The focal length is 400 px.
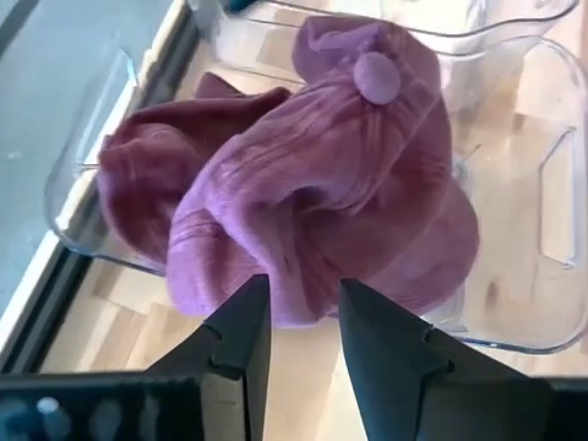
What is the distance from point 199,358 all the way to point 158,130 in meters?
0.184

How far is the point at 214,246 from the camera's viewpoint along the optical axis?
0.518 ft

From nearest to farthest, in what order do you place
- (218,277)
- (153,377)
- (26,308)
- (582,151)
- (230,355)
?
1. (153,377)
2. (230,355)
3. (218,277)
4. (26,308)
5. (582,151)

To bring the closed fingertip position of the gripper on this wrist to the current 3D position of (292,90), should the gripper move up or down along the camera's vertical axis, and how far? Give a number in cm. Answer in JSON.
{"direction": "up", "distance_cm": 12.9}

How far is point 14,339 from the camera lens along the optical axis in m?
0.245

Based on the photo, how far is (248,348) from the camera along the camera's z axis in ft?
0.216

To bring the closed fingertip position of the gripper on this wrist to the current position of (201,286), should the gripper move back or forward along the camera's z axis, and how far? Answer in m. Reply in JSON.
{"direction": "forward", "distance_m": 0.051}

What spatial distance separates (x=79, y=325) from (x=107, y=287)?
0.031 m

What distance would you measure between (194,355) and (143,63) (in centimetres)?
31.7

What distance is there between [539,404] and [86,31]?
168.6 centimetres

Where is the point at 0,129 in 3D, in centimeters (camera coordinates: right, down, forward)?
(-95.8, -29.8, 123.4)

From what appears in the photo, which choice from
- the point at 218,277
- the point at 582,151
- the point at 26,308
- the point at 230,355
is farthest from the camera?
the point at 582,151

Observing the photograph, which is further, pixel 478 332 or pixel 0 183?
pixel 0 183

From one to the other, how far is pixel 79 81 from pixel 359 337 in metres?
1.506

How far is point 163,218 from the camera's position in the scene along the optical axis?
0.200 m

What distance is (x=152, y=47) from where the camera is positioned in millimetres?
326

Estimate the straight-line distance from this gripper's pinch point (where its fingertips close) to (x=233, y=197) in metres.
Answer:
0.049

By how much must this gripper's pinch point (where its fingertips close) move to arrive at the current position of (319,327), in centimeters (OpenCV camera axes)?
(1.3, 5.3, 16.0)

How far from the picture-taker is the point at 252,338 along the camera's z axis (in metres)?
0.069

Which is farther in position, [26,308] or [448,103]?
[448,103]

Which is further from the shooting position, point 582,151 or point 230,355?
point 582,151

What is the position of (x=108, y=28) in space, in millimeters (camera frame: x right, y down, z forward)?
(-663, -684, 1376)

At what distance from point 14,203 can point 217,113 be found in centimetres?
121.8

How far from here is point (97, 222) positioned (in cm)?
28.1

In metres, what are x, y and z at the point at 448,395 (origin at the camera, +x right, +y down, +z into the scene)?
(0.021, 0.024, 0.055)

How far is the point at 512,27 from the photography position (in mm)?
361

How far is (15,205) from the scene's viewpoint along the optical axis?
3.763 ft
